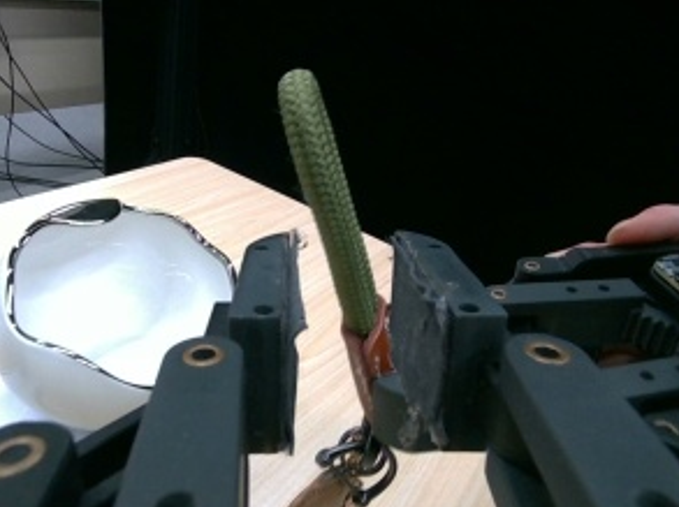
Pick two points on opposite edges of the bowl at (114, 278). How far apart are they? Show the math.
Physical size ≈ 13.2 cm
Edge pixels: (17, 395), (171, 216)
Size in the image = √((171 − 17)² + (395 − 216)²) = 236 px
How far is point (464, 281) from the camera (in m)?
0.09
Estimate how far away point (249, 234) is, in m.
0.53
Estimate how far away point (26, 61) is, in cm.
152.7
